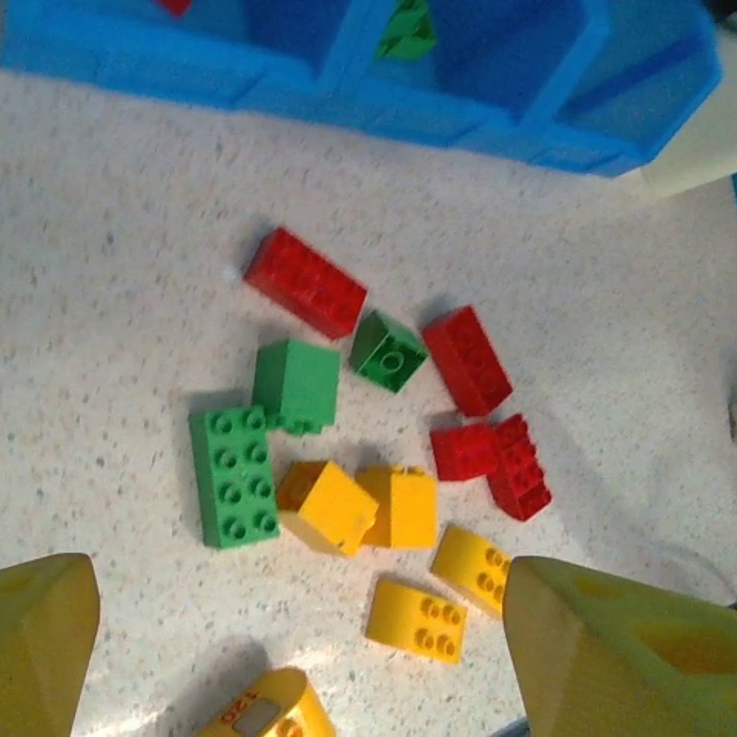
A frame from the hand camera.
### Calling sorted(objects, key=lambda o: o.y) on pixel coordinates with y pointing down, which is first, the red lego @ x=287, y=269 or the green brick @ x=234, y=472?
the red lego

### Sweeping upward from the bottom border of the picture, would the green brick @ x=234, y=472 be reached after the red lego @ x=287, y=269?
no

